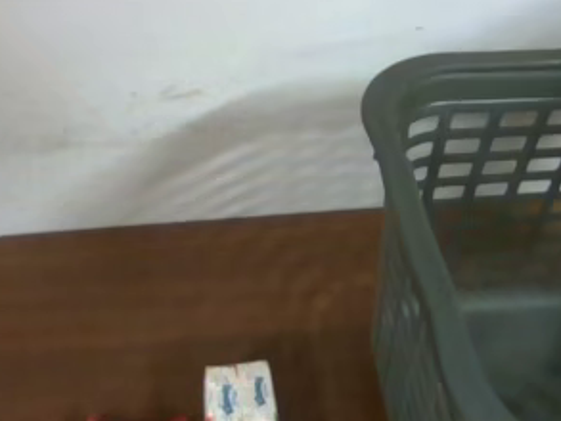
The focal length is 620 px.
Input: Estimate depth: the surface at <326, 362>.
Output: Approximately 58.1 centimetres.
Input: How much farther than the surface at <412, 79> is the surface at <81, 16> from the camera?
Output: Around 9.1 centimetres deeper.
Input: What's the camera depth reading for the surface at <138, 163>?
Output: Depth: 62.5 centimetres.
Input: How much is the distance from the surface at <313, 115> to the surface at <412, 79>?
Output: I get 20.5 centimetres.
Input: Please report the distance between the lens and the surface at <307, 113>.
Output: I'd say 60.9 centimetres.
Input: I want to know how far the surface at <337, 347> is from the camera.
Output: Somewhere near 59.3 centimetres.
